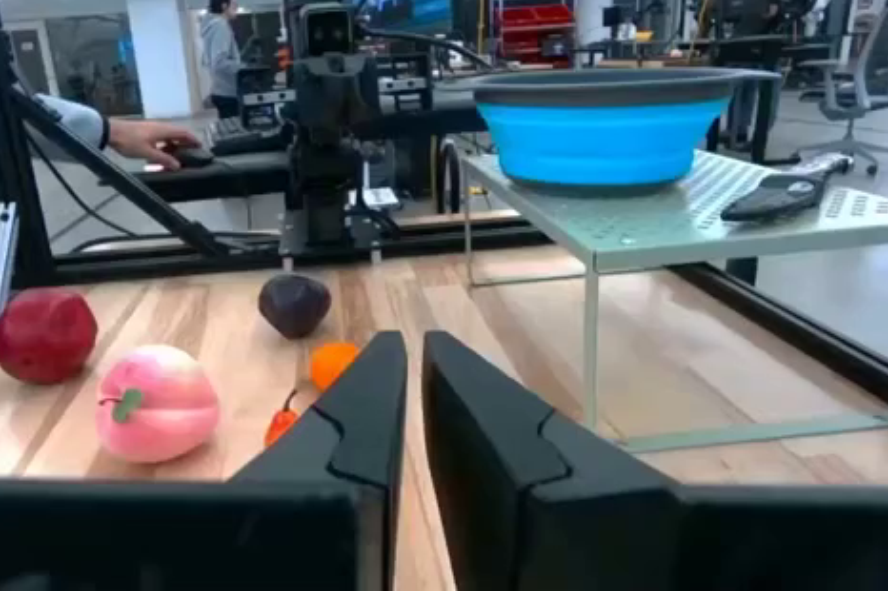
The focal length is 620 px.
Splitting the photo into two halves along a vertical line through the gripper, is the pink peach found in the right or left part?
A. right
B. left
B.
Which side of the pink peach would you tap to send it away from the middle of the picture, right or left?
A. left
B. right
B.
